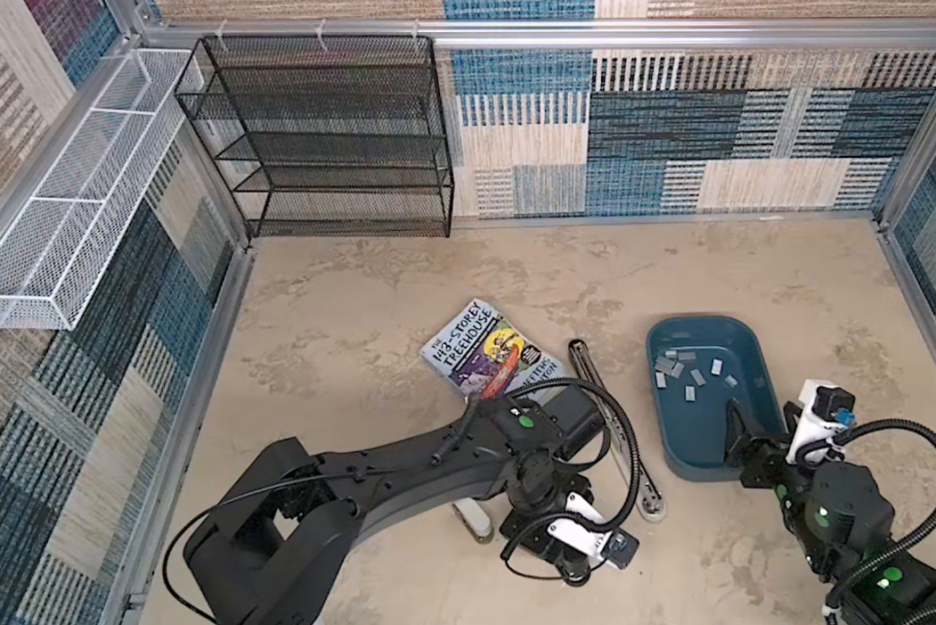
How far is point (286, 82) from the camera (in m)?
1.045
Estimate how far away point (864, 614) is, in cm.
61.6
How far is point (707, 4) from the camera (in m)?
0.961
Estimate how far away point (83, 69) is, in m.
0.861
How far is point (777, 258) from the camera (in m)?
1.194
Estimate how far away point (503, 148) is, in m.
1.152
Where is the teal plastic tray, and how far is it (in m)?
(701, 364), 1.029 m
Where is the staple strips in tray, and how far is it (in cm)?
(671, 365), 102.8 cm
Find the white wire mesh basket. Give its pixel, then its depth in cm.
(34, 280), 70.6 cm
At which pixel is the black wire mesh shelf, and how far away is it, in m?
(313, 130), 1.123 m
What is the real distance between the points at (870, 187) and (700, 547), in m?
0.743
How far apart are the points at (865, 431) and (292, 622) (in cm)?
54.3
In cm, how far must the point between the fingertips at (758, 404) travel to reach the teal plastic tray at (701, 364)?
20.8
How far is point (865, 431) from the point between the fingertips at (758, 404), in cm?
16.2
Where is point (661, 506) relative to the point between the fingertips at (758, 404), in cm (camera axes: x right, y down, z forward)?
-10.7, 14.6, 6.4
